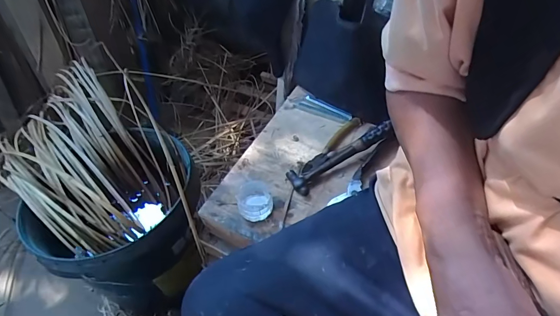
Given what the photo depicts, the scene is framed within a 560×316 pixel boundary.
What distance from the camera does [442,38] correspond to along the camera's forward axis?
0.232 meters

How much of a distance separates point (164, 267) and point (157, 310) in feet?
0.528

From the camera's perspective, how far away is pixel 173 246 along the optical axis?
62.6 centimetres

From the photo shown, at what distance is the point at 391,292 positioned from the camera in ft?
1.207

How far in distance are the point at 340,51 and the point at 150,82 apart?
3.038 feet

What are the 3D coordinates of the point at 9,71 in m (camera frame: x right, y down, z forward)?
(-0.964, -0.307, 1.240)

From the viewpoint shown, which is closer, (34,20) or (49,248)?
(49,248)

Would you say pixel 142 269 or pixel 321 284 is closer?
pixel 321 284

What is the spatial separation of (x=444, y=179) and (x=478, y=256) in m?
0.062

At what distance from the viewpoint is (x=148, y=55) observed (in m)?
1.232

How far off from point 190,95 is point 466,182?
1.093m

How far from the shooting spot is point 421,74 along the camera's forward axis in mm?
290

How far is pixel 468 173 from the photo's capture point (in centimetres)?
27.2

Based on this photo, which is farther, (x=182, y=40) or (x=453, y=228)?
(x=182, y=40)

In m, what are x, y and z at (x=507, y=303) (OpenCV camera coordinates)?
(0.131, 0.084, 0.201)

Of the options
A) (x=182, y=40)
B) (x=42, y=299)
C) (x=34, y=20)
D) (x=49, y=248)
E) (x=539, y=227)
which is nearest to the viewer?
(x=539, y=227)

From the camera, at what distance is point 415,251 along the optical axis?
35.2cm

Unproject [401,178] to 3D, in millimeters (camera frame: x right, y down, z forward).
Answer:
(137, 23, 395)

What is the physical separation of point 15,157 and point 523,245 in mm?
810

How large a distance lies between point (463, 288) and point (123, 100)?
68.6 cm

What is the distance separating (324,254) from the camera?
397mm

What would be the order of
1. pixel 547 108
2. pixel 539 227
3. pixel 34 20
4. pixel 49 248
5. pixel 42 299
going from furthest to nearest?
pixel 34 20 > pixel 42 299 > pixel 49 248 > pixel 539 227 > pixel 547 108

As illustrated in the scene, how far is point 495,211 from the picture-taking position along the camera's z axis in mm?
264
